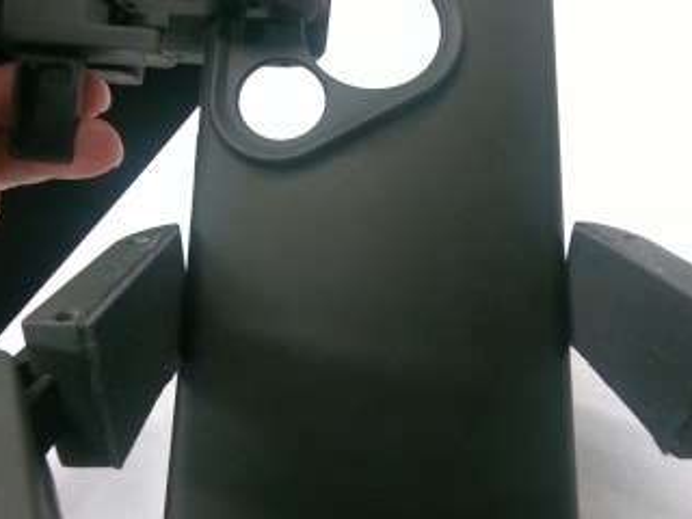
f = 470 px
- How far is the point at x=130, y=202 from the point at x=347, y=364, in centimetres? Reply in plain English.
- Looks like 37.9 cm.
- Please tell me the depth of the point at x=305, y=195 as seen from the camera. (Unit: centimetres) Reply in plain English.
- Looks like 8.4 cm.
- Give me the range from the camera to the point at x=310, y=483. (Unit: centimetres) Reply in plain English.
- Somewhere near 7.2 cm.
- Estimate how far the point at x=310, y=483 lies from the point at x=437, y=132 in the physical scene. (Unit: centimetres) Reply in plain English.
- I'd say 6.4 cm.
- Find the real distance, not the image one, between the point at x=373, y=316 and the point at x=305, y=195. (Unit: centimetres) Reply in plain English.
- Somewhere around 2.5 cm.
